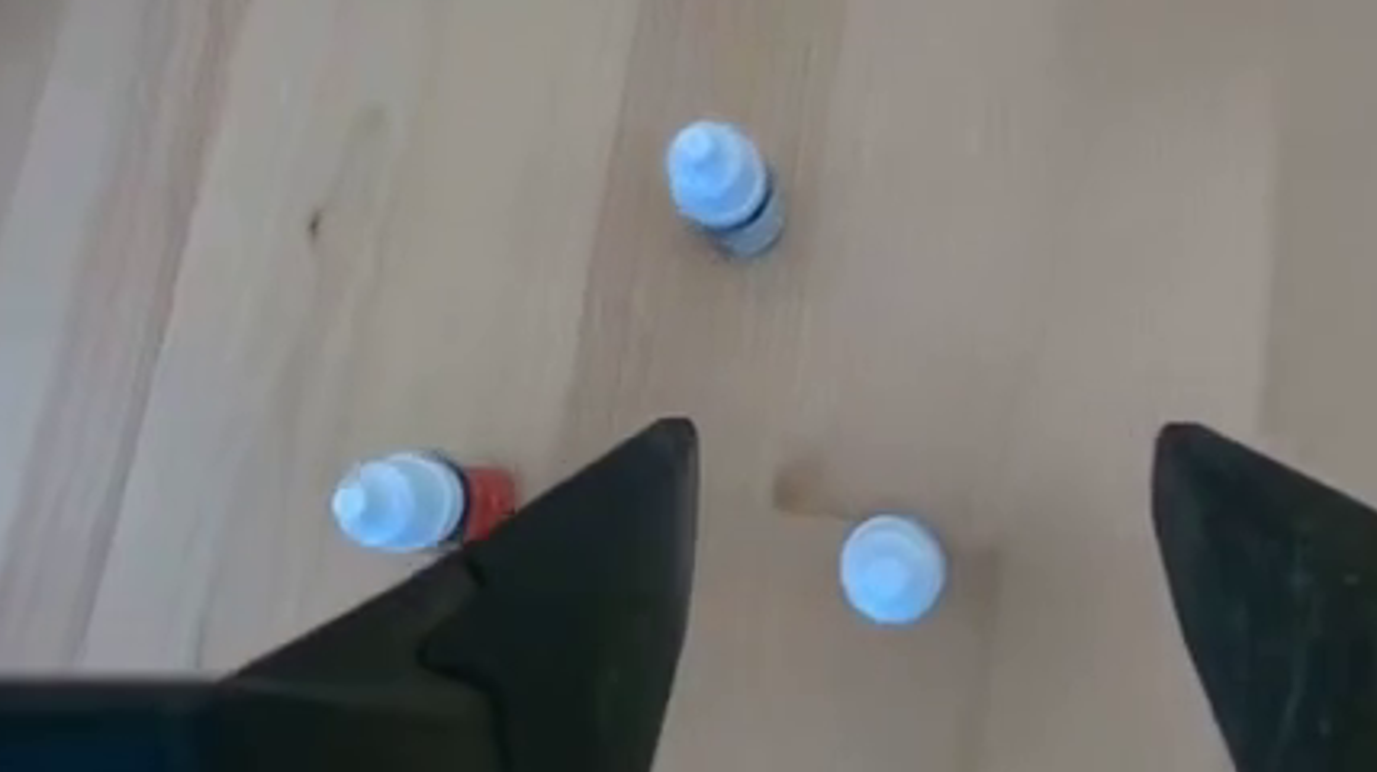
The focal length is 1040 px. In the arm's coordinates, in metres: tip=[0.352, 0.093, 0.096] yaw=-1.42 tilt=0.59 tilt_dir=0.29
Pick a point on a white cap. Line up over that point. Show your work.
White cap: at (892, 558)
Spot straight below the gripper: (916, 502)
Offset right in the image ≈ -0.005 m
Offset up in the image ≈ -0.010 m
Image right, in the arm's axes = (cos(yaw), sin(yaw)) = (cos(-1.42), sin(-1.42)) = (0.150, -0.989)
Image up, in the arm's axes = (-sin(yaw), cos(yaw)) = (0.989, 0.150)
Move = offset right × image right + offset up × image up = -0.005 × (0.150, -0.989) + (-0.010) × (0.989, 0.150) = (-0.011, 0.003) m
New position = tip + move = (0.352, 0.093) + (-0.011, 0.003) = (0.341, 0.096) m
Length of the move = √((-0.011)² + 0.003²) = 0.011 m
Lined up before moving (within 0.02 m)? 0.011 < 0.02, so yes
